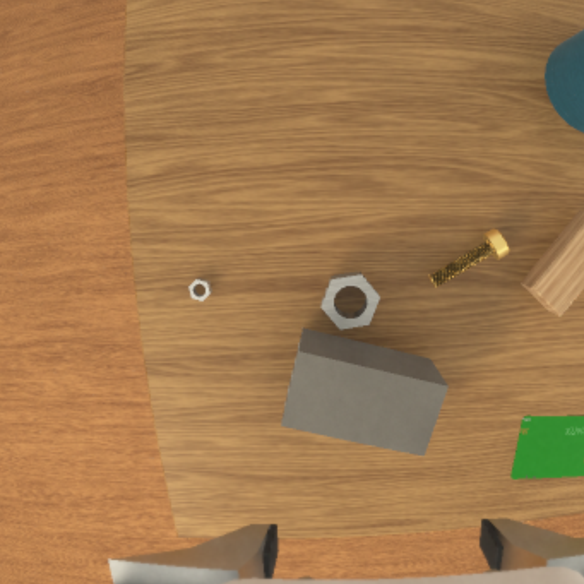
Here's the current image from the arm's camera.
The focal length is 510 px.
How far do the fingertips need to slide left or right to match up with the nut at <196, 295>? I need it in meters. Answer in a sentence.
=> The sideways correction needed to align the end effector with the nut at <196, 295> is 0.105 m to the left.
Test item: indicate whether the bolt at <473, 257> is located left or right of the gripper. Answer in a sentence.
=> The side of the gripper that the bolt at <473, 257> is on is the right.
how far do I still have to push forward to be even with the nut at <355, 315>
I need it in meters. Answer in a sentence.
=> Depth-wise, along the approach, the nut at <355, 315> lies in front of the fingers by 0.193 m.
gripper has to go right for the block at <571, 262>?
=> yes
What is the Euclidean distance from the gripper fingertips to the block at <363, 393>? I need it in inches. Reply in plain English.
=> Straight-line range from the fingertips to the block at <363, 393>: 6.2 in.
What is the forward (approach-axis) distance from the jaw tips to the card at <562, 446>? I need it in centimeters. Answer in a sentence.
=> Counting only the direction the gripper points, the card at <562, 446> is ahead of the jaw tips by 22.4 cm.
